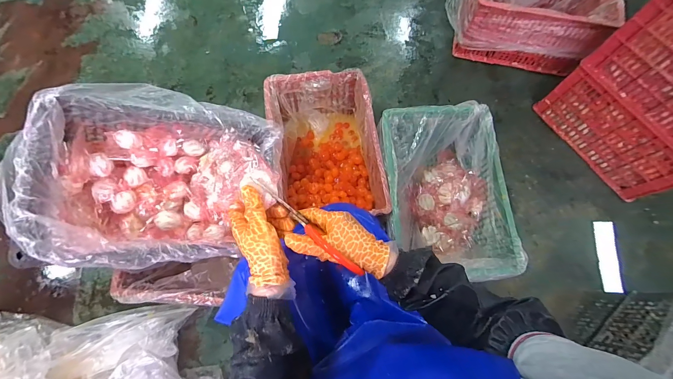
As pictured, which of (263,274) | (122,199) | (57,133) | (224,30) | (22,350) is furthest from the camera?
(224,30)

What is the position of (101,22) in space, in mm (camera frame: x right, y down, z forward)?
(-965, -687, 1221)

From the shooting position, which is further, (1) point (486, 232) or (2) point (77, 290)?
(2) point (77, 290)

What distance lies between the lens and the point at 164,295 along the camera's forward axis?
689 millimetres

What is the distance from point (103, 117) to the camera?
1.981 feet

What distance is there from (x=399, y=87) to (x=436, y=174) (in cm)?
40.0

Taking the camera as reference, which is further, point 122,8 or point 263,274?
point 122,8

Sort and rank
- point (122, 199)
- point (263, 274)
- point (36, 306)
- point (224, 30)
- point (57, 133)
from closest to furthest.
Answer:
1. point (263, 274)
2. point (57, 133)
3. point (122, 199)
4. point (36, 306)
5. point (224, 30)

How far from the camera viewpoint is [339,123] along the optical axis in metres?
1.049

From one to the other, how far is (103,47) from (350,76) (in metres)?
1.050

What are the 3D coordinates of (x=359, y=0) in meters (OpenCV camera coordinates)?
(0.092, -0.771, 1.215)

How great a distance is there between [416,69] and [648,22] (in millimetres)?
636

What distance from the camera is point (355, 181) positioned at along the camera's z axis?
0.944 m

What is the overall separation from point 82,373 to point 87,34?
4.061 feet

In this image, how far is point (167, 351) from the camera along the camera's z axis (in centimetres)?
80.4

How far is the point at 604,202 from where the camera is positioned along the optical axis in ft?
3.274

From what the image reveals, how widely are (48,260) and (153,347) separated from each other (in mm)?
441

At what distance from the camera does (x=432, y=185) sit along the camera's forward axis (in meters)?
0.928

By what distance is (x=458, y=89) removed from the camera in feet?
3.700

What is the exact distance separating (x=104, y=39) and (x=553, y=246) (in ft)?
5.943

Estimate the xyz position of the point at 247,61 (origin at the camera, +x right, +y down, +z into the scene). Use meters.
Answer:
(-0.352, -0.506, 1.173)

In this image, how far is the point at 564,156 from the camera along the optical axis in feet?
3.290

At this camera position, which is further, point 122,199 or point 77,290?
point 77,290
